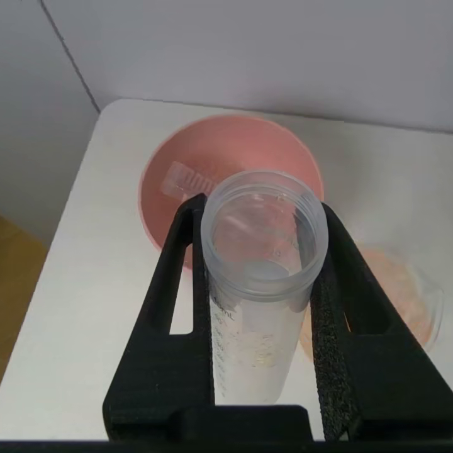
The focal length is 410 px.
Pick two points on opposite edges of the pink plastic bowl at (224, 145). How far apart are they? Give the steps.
Physical size: about 14.4 cm
Edge pixels: (139, 197), (305, 145)
Apparent size = sqrt((305 - 139)^2 + (197 - 145)^2) = 174 px
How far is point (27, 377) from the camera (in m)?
0.361
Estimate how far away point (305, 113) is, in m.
0.435
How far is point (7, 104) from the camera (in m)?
0.507
